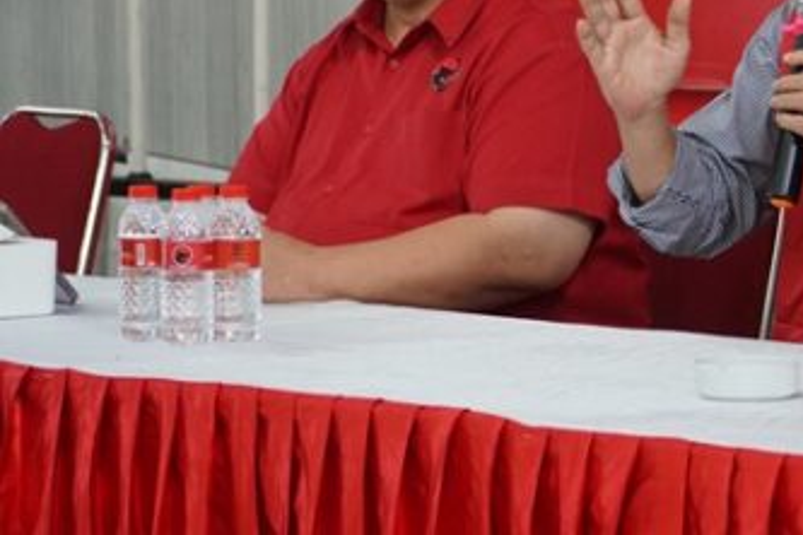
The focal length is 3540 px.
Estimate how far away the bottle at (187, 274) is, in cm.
380.0
